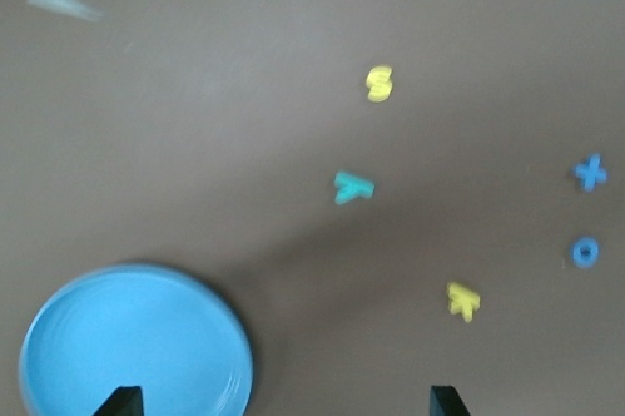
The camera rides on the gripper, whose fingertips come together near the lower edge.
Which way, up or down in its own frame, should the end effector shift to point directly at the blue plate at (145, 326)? down
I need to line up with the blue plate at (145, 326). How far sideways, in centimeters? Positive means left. 14.5
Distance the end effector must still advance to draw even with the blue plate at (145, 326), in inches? 10.4
